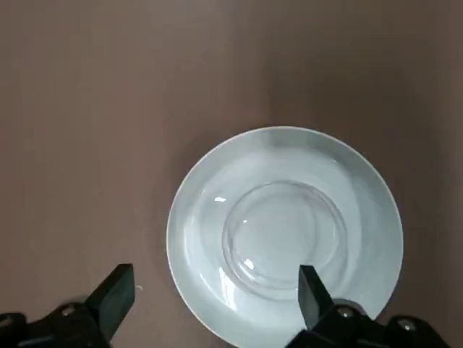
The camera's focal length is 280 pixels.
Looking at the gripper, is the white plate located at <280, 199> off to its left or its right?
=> Right!
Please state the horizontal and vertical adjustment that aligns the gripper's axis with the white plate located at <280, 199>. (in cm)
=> It's 4.6cm right and 2.3cm up in the gripper's frame.
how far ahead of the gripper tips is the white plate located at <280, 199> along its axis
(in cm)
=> Roughly 8.2cm ahead of the tips.
